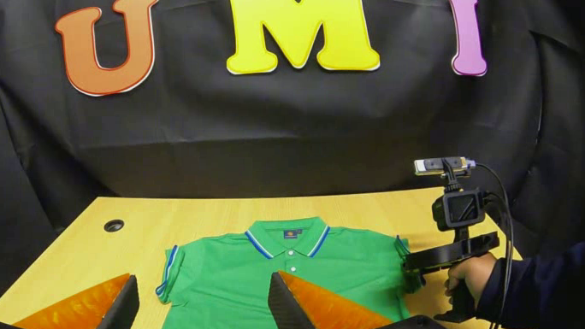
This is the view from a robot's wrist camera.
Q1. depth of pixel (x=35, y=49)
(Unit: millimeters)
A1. Looking through the camera, pixel (x=35, y=49) is about 407 millimeters away.

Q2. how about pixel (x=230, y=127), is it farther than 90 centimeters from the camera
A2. No

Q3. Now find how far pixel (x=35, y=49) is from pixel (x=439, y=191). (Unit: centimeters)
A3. Straight-line distance, pixel (x=439, y=191) to pixel (x=35, y=49): 117 centimeters.

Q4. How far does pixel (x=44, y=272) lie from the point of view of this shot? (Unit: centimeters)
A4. The distance from the camera to pixel (x=44, y=272) is 33 centimeters.

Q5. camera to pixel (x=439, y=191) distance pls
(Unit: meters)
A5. The camera is separated from pixel (x=439, y=191) by 0.68 meters.

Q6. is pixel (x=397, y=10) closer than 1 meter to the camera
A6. Yes

